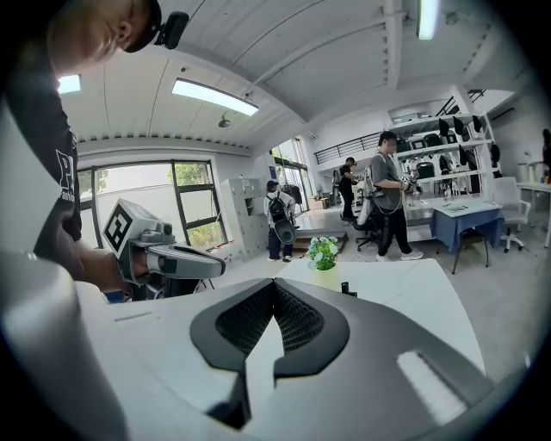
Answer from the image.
Judging by depth only, is the spot at (x=318, y=208) nearer to the viewer than the spot at (x=190, y=198)? no
How far back from the lens is the spot at (x=183, y=224)? 7.9 feet
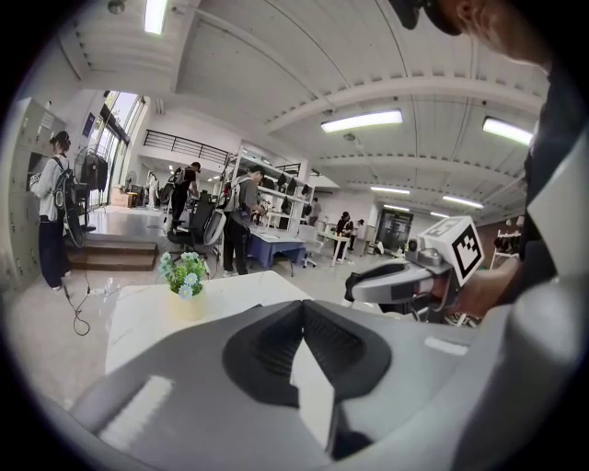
Judging by depth only, is the spot at (x=371, y=210) nearer to the viewer than the spot at (x=373, y=139)? no
How far back from the lens is the spot at (x=312, y=188)? 11.3 feet
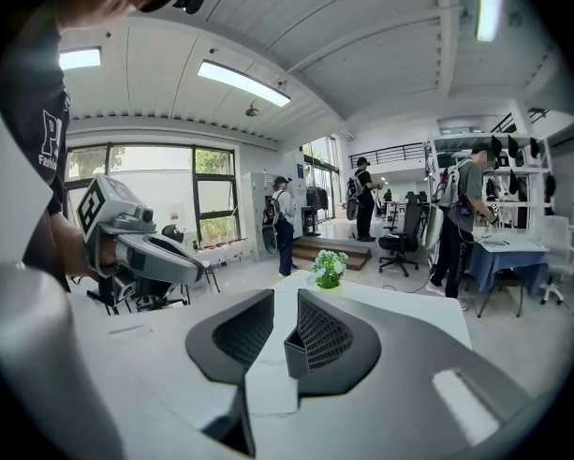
Judging by depth only, is the spot at (x=301, y=238) nearer to the viewer than the spot at (x=182, y=121)? no
How far back from the lens is the spot at (x=187, y=202)? 8.0 feet
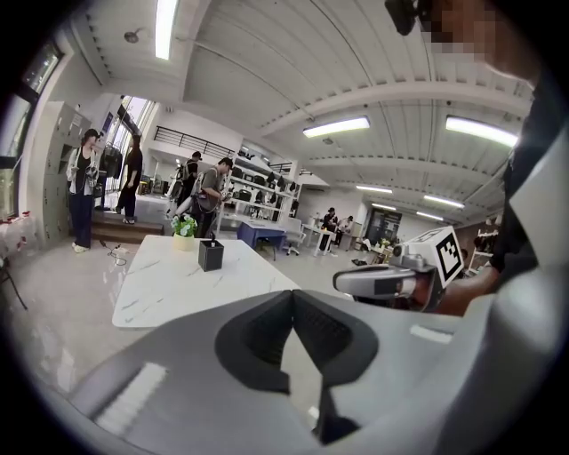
Judging by depth only, is the spot at (x=389, y=160) nearer to the viewer than the spot at (x=244, y=247)? no
How far back from the lens is the spot at (x=318, y=154)? 11.9 feet
